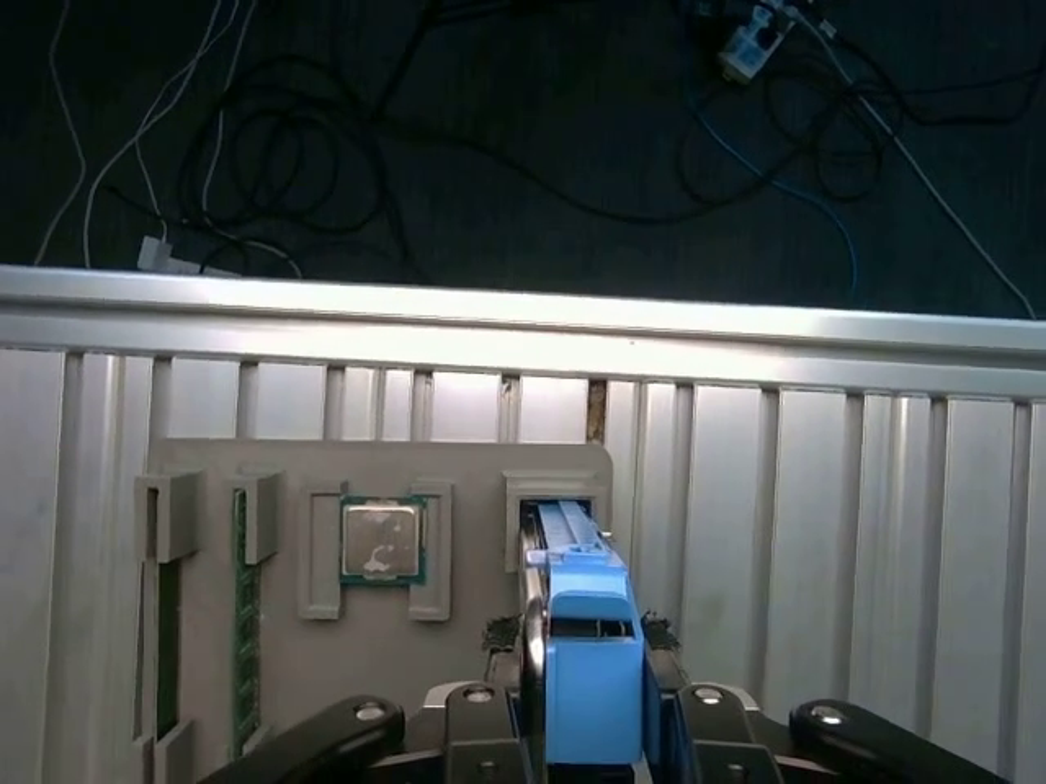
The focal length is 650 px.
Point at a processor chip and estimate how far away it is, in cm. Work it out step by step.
Position in the image: (379, 526)
Opposite edges: (381, 582), (383, 500)
Apparent size = √((383 − 381)² + (582 − 500)²) = 82 px
Physical size ≈ 3.5 cm
Depth = focal length × physical size / apparent size = 650 × 3.5 / 82 = 27.7 cm
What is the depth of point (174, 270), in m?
1.108
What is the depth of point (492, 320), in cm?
29.4
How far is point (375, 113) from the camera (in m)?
1.115
